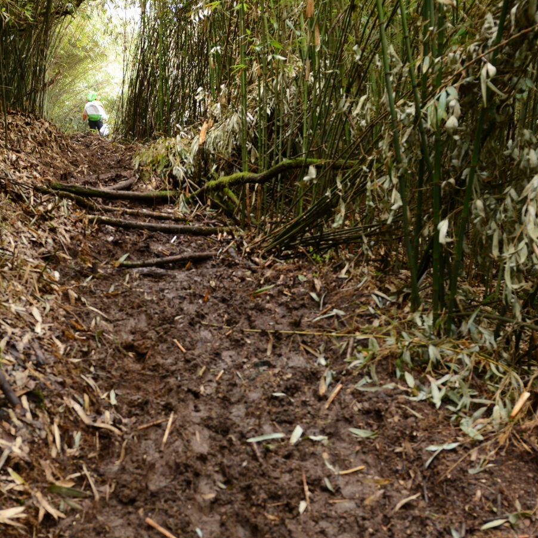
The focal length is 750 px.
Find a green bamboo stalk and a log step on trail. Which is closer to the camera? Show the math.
Green bamboo stalk: at (441, 56), depth: about 222.8 cm
Log step on trail: at (112, 193), depth: about 389.6 cm
Compare the depths: 222.8 < 389.6
Closer to the camera: green bamboo stalk
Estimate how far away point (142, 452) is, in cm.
220.1
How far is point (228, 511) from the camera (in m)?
2.022
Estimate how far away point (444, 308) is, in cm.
242.9
